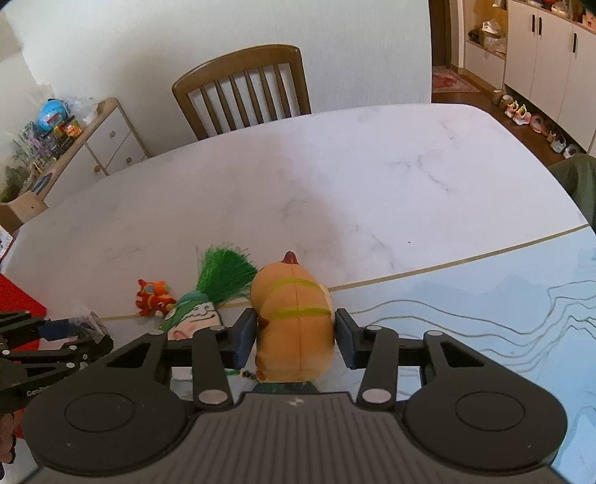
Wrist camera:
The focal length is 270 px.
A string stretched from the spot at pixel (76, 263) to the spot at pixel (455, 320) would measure 0.463 m.
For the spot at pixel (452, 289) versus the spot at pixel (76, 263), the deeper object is the spot at pixel (76, 263).
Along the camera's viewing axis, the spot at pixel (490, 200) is 0.229 m out.
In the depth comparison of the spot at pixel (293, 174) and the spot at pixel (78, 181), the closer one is the spot at pixel (293, 174).
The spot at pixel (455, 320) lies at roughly 0.176 m from the camera.
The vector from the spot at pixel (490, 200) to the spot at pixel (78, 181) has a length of 0.969 m.
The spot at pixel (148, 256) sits 0.286 m from the camera.
